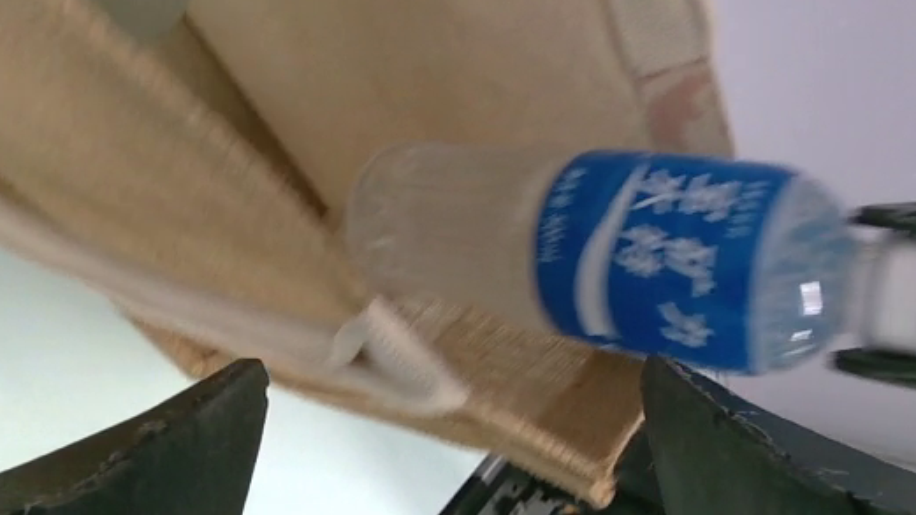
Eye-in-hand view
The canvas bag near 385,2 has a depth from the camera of 12.2 inches.
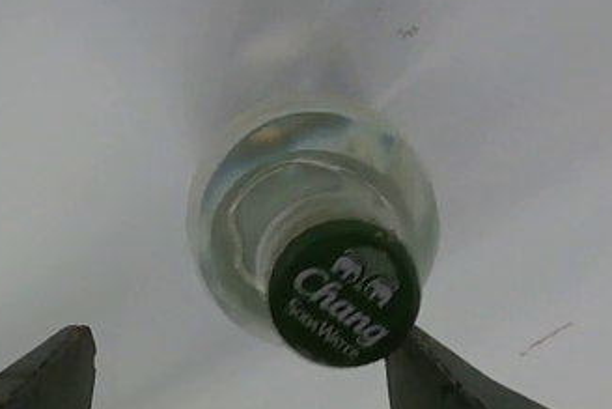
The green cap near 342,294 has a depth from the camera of 4.8 inches.
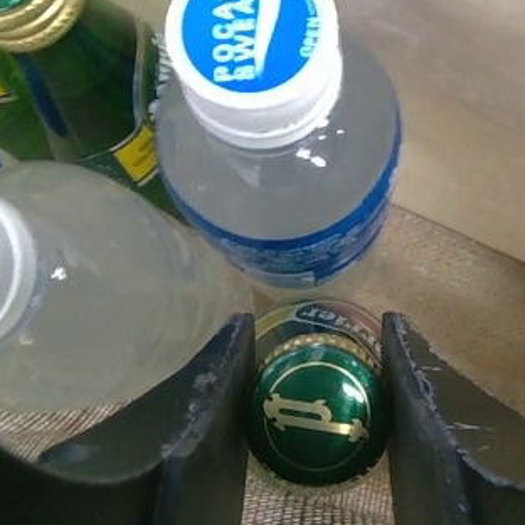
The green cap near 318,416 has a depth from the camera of 4.7 inches.
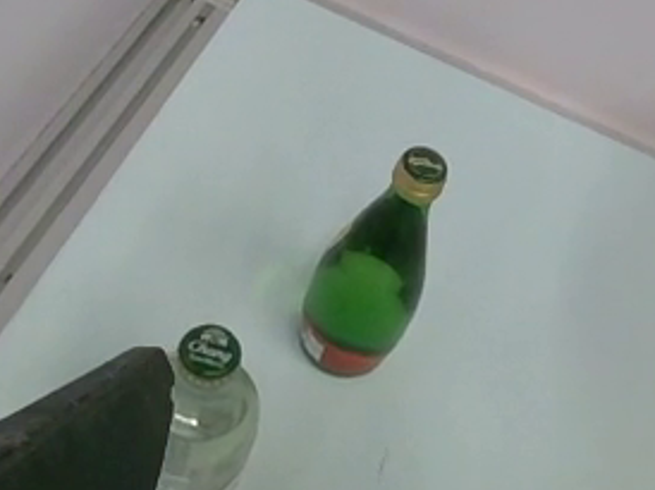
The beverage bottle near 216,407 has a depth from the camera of 16.8 inches.
